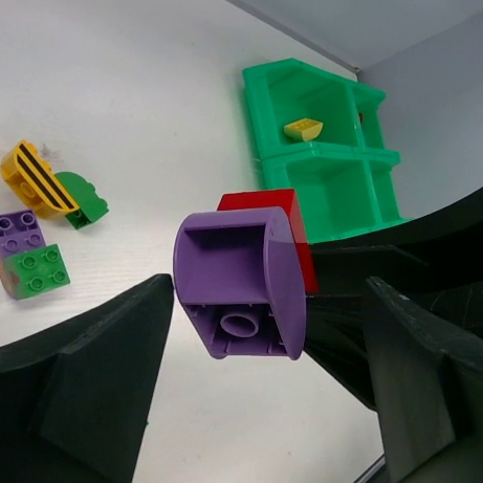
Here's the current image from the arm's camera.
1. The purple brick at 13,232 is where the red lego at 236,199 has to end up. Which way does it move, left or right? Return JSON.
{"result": "left"}
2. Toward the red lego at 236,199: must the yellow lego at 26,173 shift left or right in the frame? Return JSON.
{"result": "right"}
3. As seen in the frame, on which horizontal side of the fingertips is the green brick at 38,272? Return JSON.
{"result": "left"}
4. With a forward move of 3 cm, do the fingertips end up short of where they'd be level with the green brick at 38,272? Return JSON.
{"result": true}
